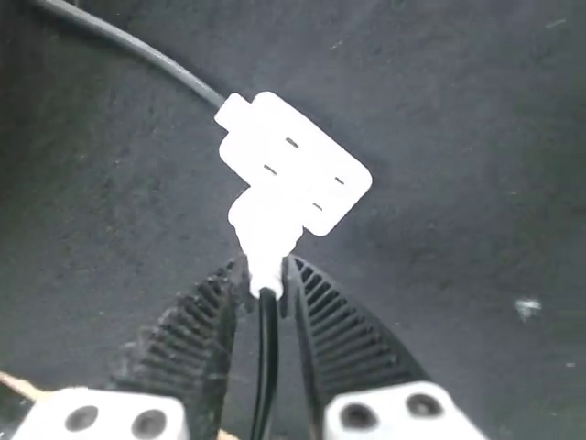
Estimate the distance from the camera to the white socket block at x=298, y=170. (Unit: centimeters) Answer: 15.0
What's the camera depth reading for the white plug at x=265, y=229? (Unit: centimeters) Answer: 13.7
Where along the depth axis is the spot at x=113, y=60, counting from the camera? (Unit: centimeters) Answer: 14.8
